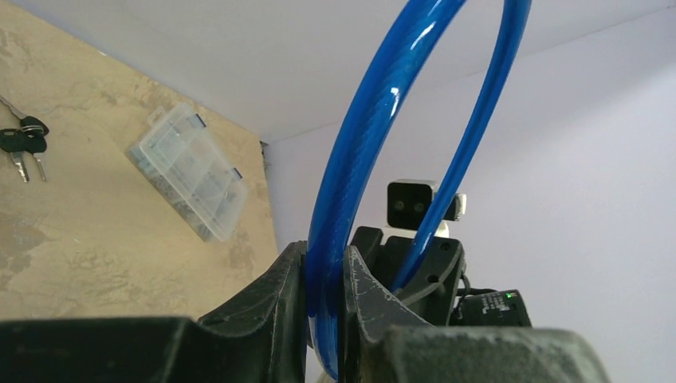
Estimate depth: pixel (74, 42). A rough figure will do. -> 0.44 m.
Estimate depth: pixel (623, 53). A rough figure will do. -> 0.68 m.
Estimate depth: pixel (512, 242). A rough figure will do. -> 0.69 m.
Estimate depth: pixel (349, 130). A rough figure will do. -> 0.09 m.
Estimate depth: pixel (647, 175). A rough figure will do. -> 0.63 m.
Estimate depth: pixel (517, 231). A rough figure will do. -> 0.69 m.
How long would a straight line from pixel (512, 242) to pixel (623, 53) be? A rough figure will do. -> 0.44 m.
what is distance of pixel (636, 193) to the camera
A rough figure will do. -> 0.64 m.
